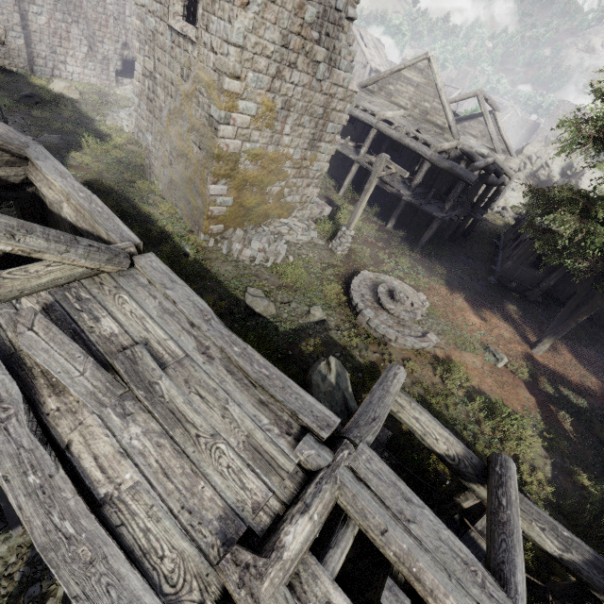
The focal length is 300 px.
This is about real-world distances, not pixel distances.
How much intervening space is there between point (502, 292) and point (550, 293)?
13.9 feet

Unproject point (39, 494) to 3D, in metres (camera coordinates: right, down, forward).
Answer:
(-2.32, 1.70, 2.67)

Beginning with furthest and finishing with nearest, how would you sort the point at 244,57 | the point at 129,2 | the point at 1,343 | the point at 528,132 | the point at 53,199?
the point at 528,132, the point at 129,2, the point at 244,57, the point at 53,199, the point at 1,343

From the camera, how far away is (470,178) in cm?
1591

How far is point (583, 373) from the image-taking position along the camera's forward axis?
13633 mm

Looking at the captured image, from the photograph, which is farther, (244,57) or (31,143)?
(244,57)

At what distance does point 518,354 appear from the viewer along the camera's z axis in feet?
43.4

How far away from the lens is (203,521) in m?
2.98

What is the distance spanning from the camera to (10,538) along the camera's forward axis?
5.52 m

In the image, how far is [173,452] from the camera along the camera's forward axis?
3.34 meters

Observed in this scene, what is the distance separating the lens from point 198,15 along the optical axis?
9.18 m

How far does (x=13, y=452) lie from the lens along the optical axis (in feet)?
9.23

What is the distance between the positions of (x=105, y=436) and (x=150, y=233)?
10.2 meters

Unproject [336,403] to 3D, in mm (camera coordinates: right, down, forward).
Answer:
(922, 2716, 8086)

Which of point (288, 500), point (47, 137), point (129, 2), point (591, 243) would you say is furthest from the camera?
point (129, 2)

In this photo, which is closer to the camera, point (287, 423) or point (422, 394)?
point (287, 423)

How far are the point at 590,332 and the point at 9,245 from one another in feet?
78.4

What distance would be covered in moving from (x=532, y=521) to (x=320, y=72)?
44.2 ft

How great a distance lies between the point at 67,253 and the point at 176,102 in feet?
32.9

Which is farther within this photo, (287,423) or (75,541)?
(287,423)

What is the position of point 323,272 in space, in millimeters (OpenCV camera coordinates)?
(945, -1324, 13445)

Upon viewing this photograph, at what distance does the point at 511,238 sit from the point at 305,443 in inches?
951

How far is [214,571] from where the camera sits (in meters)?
2.72
